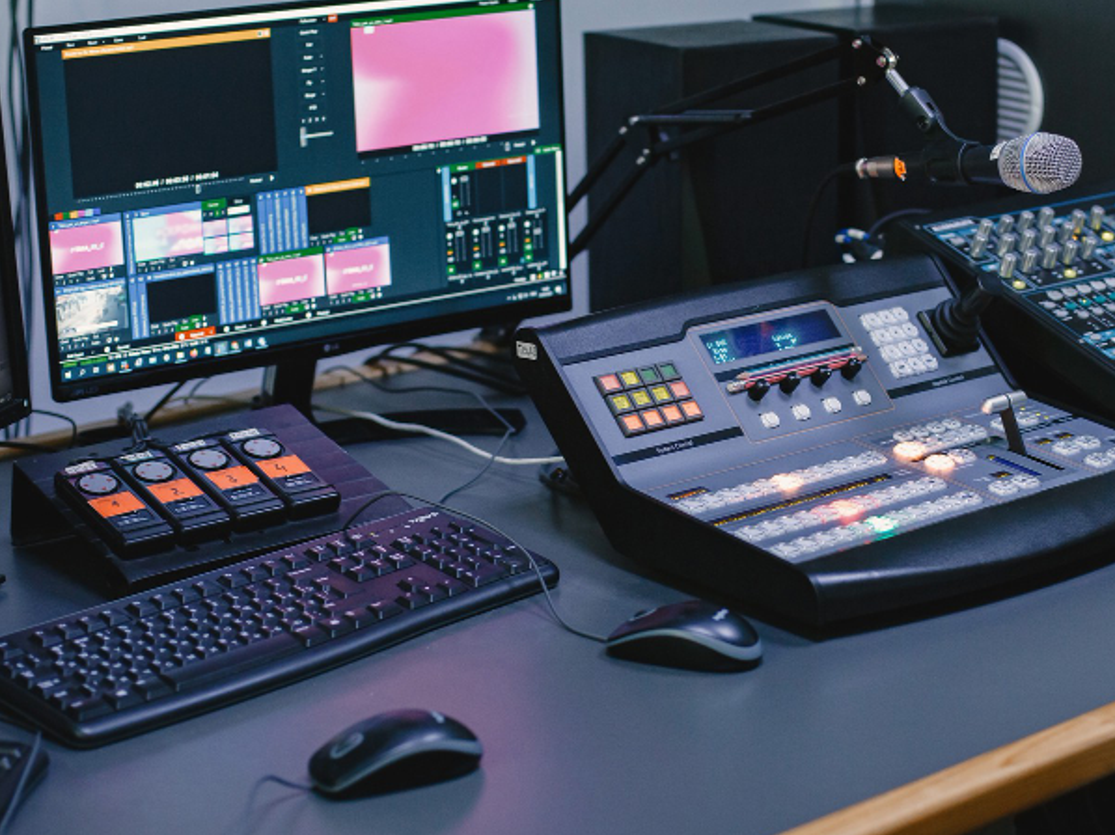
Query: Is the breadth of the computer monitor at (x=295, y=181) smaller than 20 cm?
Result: no
